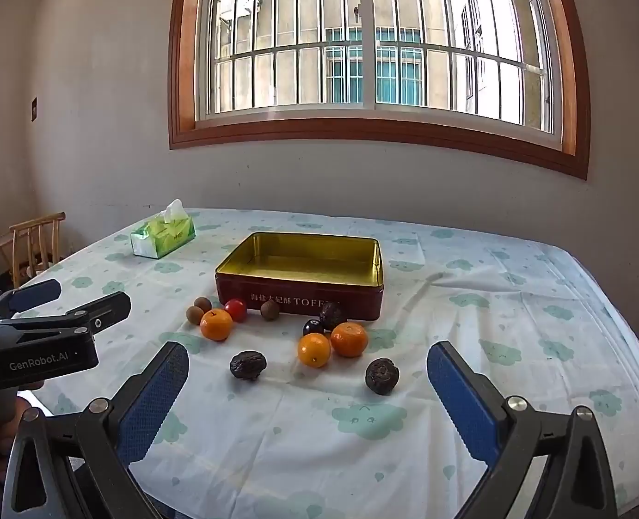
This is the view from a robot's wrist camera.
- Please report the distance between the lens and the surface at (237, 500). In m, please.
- Roughly 0.151 m.
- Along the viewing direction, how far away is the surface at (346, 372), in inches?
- The surface at (346, 372) sits about 11.3 in away.
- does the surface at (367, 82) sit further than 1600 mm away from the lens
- no
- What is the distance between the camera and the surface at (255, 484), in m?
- It's 0.167 m away.
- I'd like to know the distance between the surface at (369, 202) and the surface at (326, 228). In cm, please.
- Around 23.2 cm, point to point.
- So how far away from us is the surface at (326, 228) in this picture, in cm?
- 71.3 cm.
